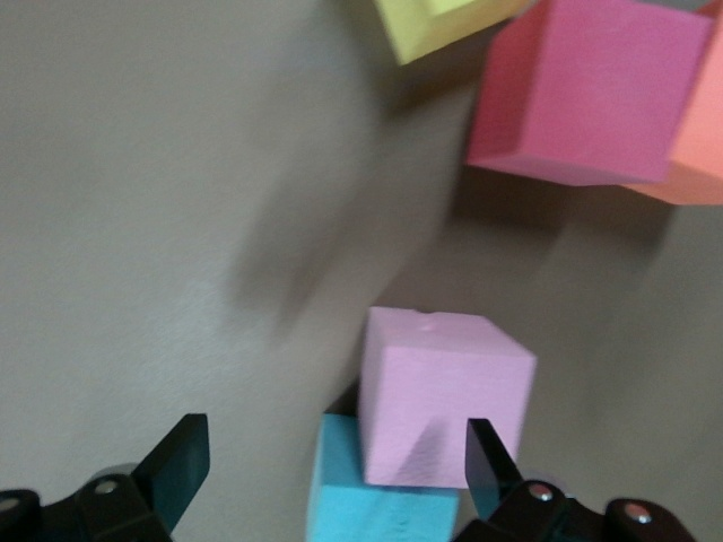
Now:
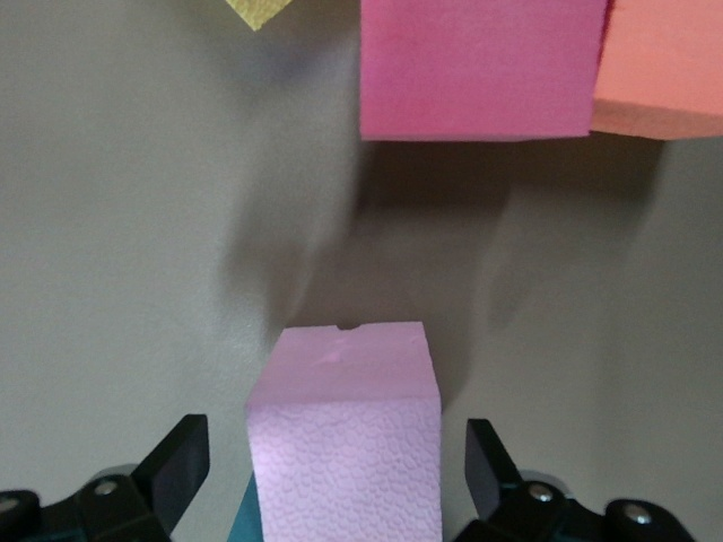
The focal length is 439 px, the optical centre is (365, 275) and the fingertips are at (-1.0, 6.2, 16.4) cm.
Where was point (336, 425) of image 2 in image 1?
[453, 369]
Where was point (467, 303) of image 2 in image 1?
[517, 307]
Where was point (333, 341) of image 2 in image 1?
[421, 318]
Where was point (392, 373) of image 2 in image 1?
[486, 341]
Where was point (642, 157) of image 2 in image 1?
[656, 216]
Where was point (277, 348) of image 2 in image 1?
[376, 317]
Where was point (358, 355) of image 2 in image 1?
[449, 328]
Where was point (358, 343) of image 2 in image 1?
[443, 322]
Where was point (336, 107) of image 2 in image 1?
[447, 140]
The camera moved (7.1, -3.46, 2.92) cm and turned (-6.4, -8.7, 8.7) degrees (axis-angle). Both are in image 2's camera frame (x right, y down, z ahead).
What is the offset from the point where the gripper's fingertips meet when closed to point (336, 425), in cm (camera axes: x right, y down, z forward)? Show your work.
Match in image 1: (453, 369)
Lens distortion: small
Without the rotation = (453, 369) rotated by (6.4, 8.7, -8.7) degrees = (533, 302)
Shift in x = 533 - 336 = 197 px
Pixels from centre = 533 - 365 = 168 px
Depth = (focal length · move right - pixels from centre · move ahead) / shift = (439 · 7.1 - 168 · 2.92) / 197 = (3116.9 - 490.56) / 197 = 2626.34 / 197 = 13.3 cm
Right of the camera = (x - centre x) · depth / focal length = (336 - 365) · 13.3 / 439 = -0.9 cm
Down from the camera = (y - centre y) · depth / focal length = (425 - 275) · 13.3 / 439 = 4.5 cm
Offset = (right, down, depth) - fingertips = (-0.9, 4.5, 13.3) - (-1.0, 6.2, 16.4) = (0.1, -1.7, -3.1) cm
If I closed now, would that point be between the fingertips? no
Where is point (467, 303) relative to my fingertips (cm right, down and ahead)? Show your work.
Match in image 1: (517, 307)
Lens distortion: small
Without the rotation = (517, 307) rotated by (6.4, 8.7, -8.7) degrees = (596, 228)
Shift in x = 596 - 467 = 129 px
Pixels from centre = 596 - 365 = 231 px
Depth = (focal length · move right - pixels from centre · move ahead) / shift = (439 · 7.1 - 231 · 2.92) / 129 = (3116.9 - 674.52) / 129 = 2442.38 / 129 = 18.9 cm
Right of the camera = (x - centre x) · depth / focal length = (467 - 365) · 18.9 / 439 = 4.4 cm
Down from the camera = (y - centre y) · depth / focal length = (303 - 275) · 18.9 / 439 = 1.2 cm
Offset = (right, down, depth) - fingertips = (4.4, 1.2, 18.9) - (-1.0, 6.2, 16.4) = (5.4, -5.0, 2.5) cm
If I closed now, would that point be between the fingertips? no
